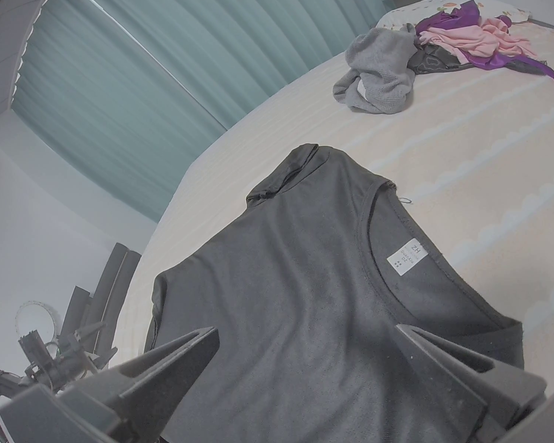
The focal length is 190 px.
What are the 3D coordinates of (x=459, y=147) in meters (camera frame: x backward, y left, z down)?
(-0.157, -0.208, -0.092)

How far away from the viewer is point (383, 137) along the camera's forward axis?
0.25 metres

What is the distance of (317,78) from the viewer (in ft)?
2.28

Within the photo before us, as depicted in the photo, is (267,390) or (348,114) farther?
(348,114)

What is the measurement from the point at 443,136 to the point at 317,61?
140.2 cm

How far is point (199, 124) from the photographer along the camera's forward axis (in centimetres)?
148.7

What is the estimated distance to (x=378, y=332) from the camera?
12.1 cm

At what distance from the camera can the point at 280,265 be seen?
23.2 centimetres

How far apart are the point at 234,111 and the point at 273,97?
1.815ft

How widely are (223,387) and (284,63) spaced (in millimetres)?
1635

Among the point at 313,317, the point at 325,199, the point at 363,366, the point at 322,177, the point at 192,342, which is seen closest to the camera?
the point at 192,342

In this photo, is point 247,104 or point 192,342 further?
point 247,104

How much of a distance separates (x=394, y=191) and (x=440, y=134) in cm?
11.4

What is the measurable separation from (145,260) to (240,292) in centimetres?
76.0

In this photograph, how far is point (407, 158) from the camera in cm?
19.9

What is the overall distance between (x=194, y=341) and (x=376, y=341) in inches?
5.04

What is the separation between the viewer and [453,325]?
0.291 ft

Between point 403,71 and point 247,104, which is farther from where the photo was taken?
point 247,104

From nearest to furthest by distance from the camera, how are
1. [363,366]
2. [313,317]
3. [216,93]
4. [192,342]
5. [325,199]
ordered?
1. [192,342]
2. [363,366]
3. [313,317]
4. [325,199]
5. [216,93]

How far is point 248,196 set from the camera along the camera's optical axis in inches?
13.90

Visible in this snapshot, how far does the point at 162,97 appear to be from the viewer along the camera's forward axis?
4.239 feet

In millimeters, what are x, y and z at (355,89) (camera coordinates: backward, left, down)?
(-323, -148, -268)

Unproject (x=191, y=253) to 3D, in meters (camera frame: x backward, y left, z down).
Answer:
(-0.440, 0.206, 0.074)
